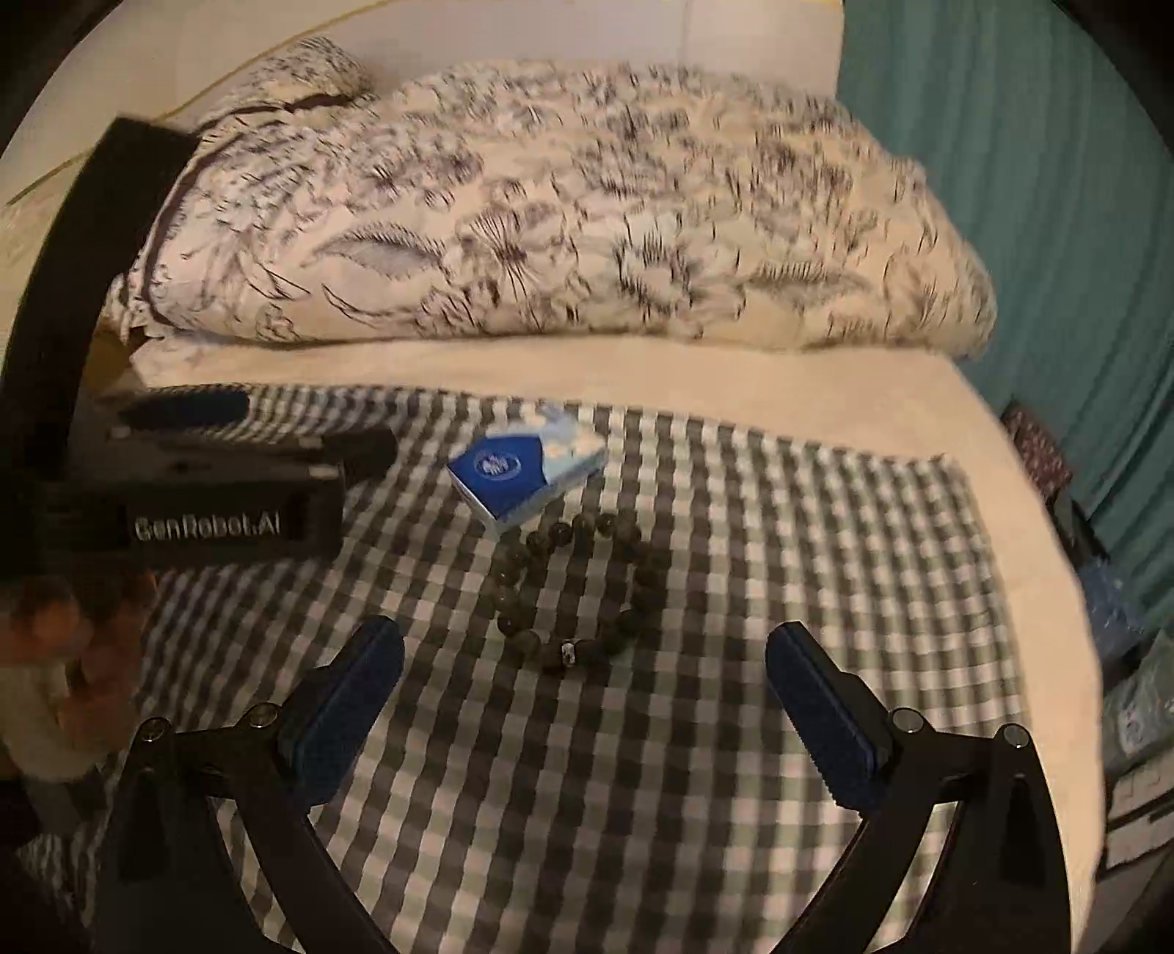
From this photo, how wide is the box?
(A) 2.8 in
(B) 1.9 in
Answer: (A)
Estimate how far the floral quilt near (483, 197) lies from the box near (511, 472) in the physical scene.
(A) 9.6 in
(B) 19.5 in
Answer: (A)
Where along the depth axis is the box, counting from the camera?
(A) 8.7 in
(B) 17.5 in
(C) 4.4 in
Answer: (A)
